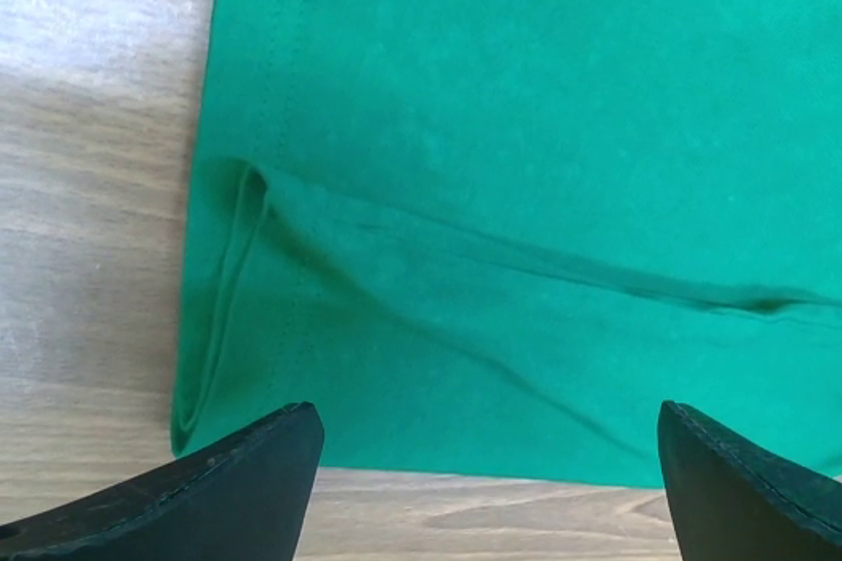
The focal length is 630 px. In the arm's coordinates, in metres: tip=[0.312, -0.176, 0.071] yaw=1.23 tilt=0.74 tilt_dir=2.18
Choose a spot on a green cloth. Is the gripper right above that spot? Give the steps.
Green cloth: at (520, 198)
Spot straight below the gripper: (412, 354)
Gap right in the image ≈ 0.038 m
Gap up in the image ≈ 0.045 m
Image right, in the arm's axes = (cos(yaw), sin(yaw)) = (cos(1.23), sin(1.23)) = (0.334, 0.942)
Image up, in the arm's axes = (-sin(yaw), cos(yaw)) = (-0.942, 0.334)
Move = gap right · image right + gap up · image up = 0.038 · (0.334, 0.942) + 0.045 · (-0.942, 0.334) = (-0.030, 0.051) m
New position = tip + move = (0.312, -0.176) + (-0.030, 0.051) = (0.282, -0.125) m
Distance to move = √((-0.030)² + 0.051²) = 0.059 m
Lined up (within 0.02 m)? 0.059 ≥ 0.02, so no
